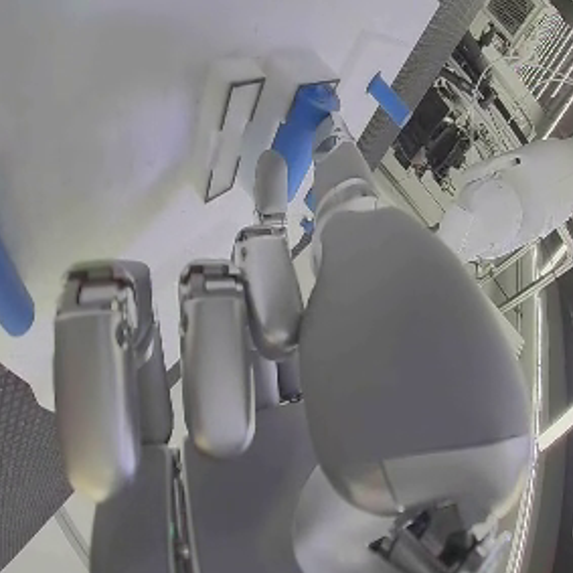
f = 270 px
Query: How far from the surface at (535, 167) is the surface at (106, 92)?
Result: Somewhere around 44.9 cm.
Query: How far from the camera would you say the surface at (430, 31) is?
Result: About 23.6 cm from the camera.
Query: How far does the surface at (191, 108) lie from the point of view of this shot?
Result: Looks like 9.7 cm.
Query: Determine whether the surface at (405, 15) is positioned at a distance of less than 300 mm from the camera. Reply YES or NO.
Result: YES.
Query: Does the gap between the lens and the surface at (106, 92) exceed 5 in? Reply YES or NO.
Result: NO.
